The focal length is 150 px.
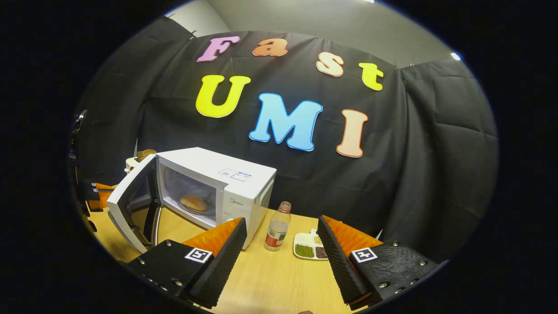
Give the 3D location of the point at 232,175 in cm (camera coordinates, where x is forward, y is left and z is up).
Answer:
(40.0, 13.6, -6.2)

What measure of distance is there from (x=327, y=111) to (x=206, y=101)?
2.386 ft

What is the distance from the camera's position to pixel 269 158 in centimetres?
77.7

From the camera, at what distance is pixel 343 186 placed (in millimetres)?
727

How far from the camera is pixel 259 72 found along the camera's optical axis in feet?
2.426

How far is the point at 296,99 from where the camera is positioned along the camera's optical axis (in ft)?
2.411

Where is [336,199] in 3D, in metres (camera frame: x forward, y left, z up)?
(0.736, -0.324, -0.272)

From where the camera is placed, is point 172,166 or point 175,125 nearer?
point 172,166

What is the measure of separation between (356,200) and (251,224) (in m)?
0.646

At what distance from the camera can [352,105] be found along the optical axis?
701 mm

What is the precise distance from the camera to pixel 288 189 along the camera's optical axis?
77.5cm

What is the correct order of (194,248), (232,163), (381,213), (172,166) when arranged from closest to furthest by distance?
1. (194,248)
2. (172,166)
3. (232,163)
4. (381,213)

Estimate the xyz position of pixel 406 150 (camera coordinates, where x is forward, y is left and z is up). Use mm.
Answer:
(549, -678, 46)

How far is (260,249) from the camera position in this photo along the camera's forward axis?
38.0 centimetres

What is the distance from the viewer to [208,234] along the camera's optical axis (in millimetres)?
96

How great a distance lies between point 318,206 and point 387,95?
909 millimetres

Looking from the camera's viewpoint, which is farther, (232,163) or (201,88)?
(201,88)

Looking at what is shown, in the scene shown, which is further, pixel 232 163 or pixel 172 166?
pixel 232 163

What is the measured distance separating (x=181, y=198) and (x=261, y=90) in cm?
73.5

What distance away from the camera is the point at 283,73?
2.391 feet

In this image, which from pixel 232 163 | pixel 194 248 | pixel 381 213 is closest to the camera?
pixel 194 248

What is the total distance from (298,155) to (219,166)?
42.9 cm

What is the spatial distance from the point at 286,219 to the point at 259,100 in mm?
691
